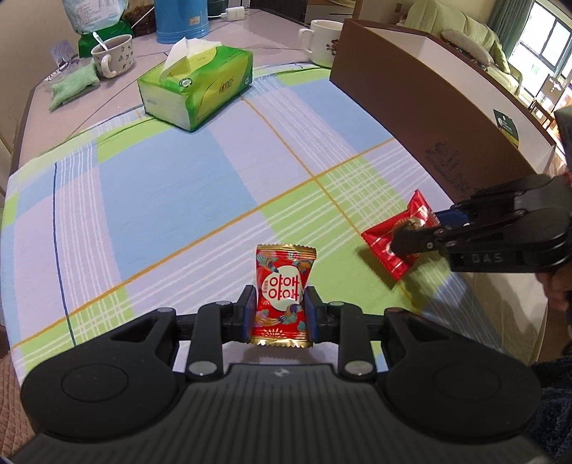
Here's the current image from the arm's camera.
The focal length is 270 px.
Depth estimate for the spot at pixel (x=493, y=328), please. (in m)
It's roughly 0.205 metres from the lens.

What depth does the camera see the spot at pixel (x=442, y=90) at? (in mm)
The spot at pixel (x=442, y=90) sits about 233 millimetres away.

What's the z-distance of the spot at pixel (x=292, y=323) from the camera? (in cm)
It's roughly 14.6 centimetres from the lens.

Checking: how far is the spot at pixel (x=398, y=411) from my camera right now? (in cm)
4.3 centimetres.

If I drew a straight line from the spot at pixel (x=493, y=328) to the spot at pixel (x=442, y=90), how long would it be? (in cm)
Estimated: 27.2 centimetres.

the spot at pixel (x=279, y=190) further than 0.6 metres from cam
no

